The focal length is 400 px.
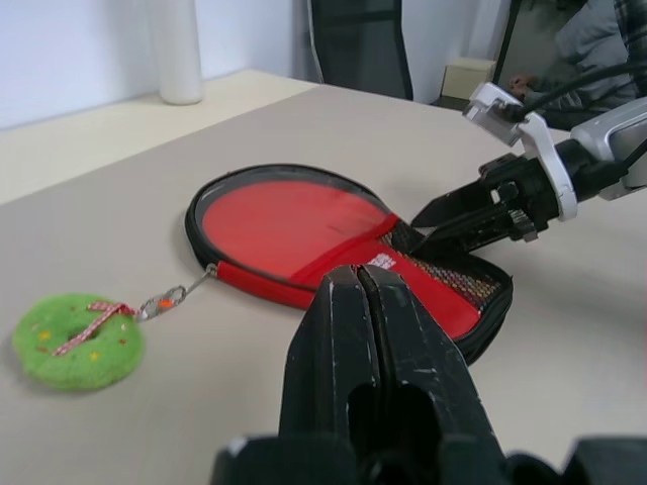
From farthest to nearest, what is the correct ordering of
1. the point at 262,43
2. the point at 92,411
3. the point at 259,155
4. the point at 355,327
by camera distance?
the point at 262,43 → the point at 259,155 → the point at 92,411 → the point at 355,327

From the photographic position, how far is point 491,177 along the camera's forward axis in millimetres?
290

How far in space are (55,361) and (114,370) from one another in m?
0.032

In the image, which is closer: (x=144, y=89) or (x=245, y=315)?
(x=245, y=315)

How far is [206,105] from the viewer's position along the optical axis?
0.659 meters

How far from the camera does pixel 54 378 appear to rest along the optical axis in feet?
0.694

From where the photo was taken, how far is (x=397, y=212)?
0.402 meters

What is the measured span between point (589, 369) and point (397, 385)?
10.34 inches

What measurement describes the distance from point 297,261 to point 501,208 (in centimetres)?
15.4

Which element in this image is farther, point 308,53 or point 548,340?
point 308,53

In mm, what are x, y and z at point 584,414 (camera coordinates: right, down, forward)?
(154, 101, 230)

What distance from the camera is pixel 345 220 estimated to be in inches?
14.20

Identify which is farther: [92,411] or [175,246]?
[175,246]

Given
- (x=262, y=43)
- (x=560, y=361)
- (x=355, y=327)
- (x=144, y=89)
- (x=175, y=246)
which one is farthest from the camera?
(x=262, y=43)

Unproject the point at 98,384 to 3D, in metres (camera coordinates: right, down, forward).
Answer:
(-0.123, 0.078, 0.216)

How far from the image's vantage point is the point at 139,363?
0.234 m

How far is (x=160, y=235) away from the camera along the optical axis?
0.340 m

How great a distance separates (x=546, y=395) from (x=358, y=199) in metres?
0.230

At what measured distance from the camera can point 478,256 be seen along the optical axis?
13.58 inches

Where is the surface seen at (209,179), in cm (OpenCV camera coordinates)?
(-12.2, -7.0, 43.3)

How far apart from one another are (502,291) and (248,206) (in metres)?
0.226

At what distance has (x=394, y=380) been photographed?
0.198 feet
